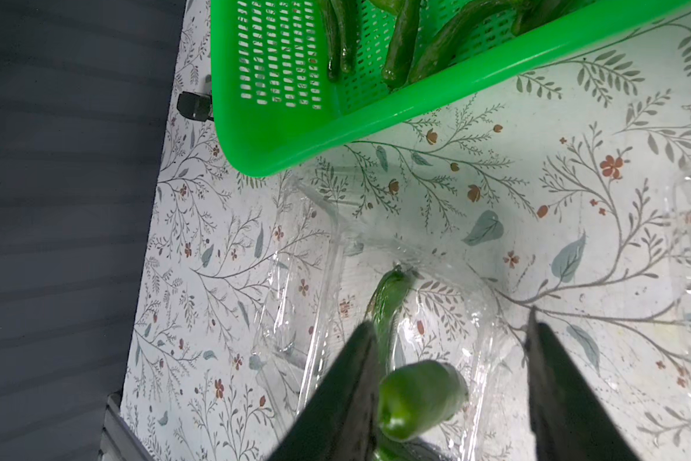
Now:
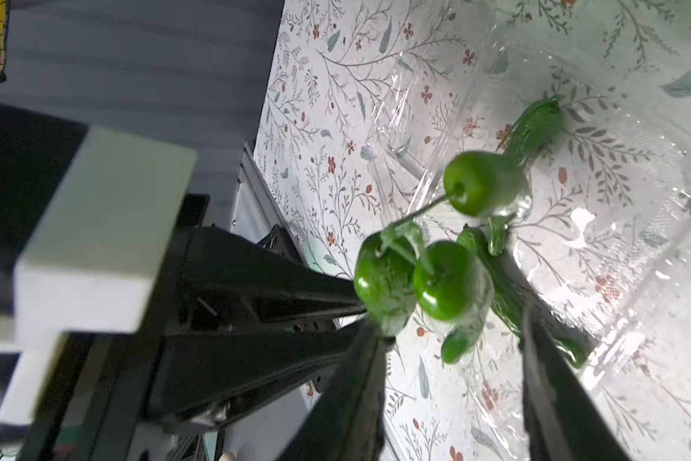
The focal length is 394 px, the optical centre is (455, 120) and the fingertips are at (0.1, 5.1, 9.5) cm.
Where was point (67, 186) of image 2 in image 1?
out of view
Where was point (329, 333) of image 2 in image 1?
out of view
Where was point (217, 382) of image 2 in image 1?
out of view
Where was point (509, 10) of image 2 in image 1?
[356, 202]
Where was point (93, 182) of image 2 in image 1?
out of view
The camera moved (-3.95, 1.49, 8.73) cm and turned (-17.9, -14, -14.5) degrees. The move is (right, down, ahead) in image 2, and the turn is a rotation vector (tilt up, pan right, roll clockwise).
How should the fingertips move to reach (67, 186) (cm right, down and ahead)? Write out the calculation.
Match in image 1: out of view, so can't triangulate
Depth ~ 7.6 cm
Right of the camera = (x - centre x) * depth / focal length = (67 - 455) * 7.6 / 394 = -7.5 cm
Down from the camera = (y - centre y) * depth / focal length = (186 - 120) * 7.6 / 394 = 1.3 cm
From the fingertips = (right, down, depth) - fingertips = (-7.5, 1.3, 7.6) - (0.1, 5.1, 9.5) = (-7.6, -3.8, -1.9) cm
If I closed now, would that point be between the fingertips? no
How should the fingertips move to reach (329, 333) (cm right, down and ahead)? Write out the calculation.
Match in image 1: out of view, so can't triangulate
Depth ~ 15.3 cm
Right of the camera ~ -4.9 cm
Down from the camera ~ 7.7 cm
From the fingertips = (right, down, depth) - fingertips = (-4.9, 7.7, 15.3) - (0.1, 5.1, 9.5) = (-5.0, 2.6, 5.8) cm
If I closed now, would that point be between the fingertips? no
